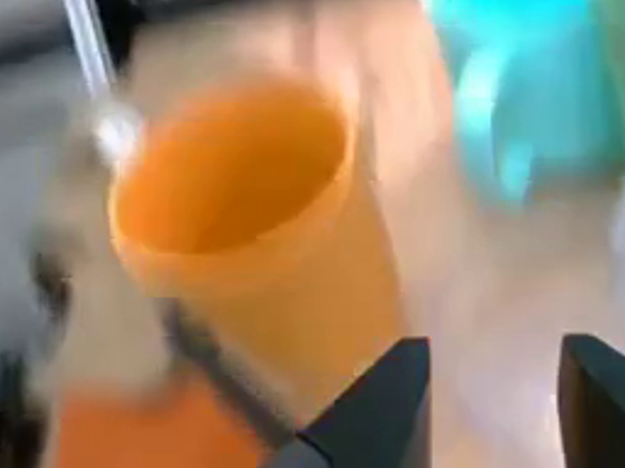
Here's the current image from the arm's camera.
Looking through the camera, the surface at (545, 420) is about 27 centimeters away.
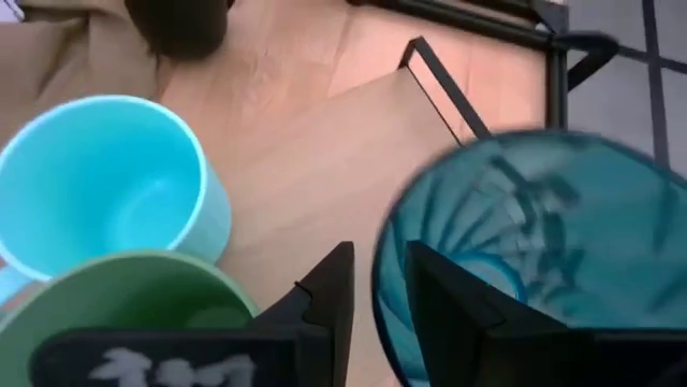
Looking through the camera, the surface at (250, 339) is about 3 centimeters away.
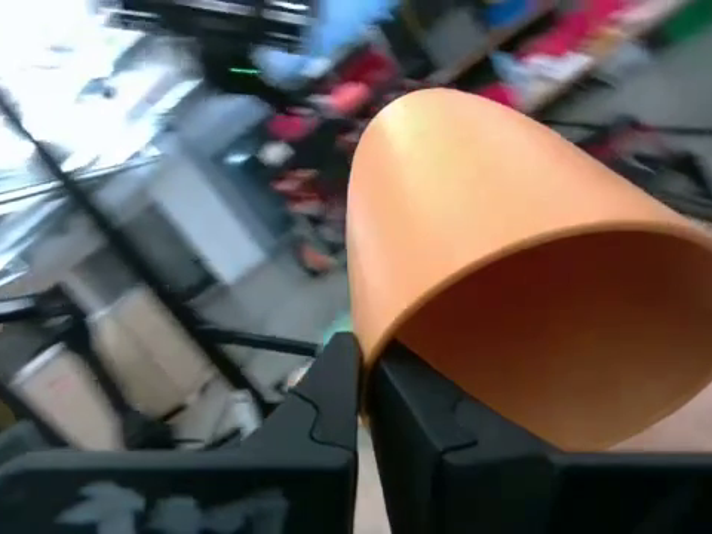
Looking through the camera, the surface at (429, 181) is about 11 centimeters away.
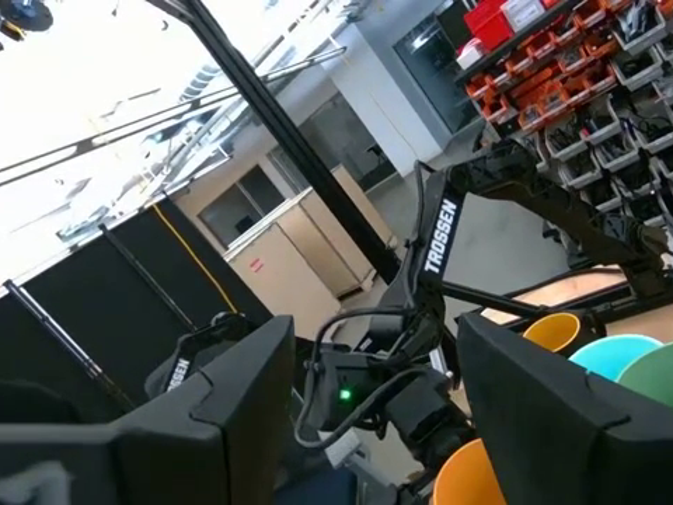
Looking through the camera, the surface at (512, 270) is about 294 centimeters away.
